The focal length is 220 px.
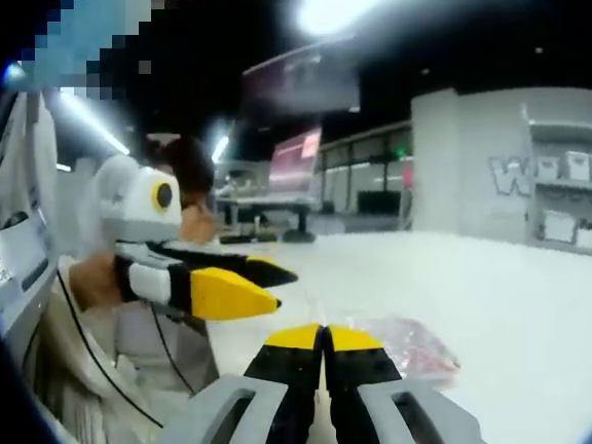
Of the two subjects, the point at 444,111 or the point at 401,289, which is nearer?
the point at 401,289

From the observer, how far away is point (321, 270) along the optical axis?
38.6 centimetres

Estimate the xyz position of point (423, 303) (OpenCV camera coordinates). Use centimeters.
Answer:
(16.4, 10.7, 23.3)

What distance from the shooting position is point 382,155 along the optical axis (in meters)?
3.81

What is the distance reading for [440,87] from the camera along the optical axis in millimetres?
2152

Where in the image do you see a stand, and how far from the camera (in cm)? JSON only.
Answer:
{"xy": [298, 159], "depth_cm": 79.3}

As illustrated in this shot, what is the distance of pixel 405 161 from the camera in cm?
341.9

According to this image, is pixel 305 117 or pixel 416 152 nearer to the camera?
pixel 305 117

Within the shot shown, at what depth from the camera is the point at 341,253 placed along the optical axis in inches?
21.03

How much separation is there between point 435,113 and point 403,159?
1226mm

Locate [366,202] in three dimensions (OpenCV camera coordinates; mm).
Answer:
(1150, -315, 3439)

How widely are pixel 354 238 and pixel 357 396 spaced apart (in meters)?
0.76

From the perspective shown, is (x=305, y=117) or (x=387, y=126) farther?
(x=387, y=126)

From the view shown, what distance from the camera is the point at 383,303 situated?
0.808 feet

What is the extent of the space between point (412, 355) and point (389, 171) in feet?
13.43

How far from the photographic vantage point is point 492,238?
177.7 centimetres

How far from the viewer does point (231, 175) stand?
4733mm

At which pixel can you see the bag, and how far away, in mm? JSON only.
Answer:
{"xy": [416, 344], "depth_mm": 126}
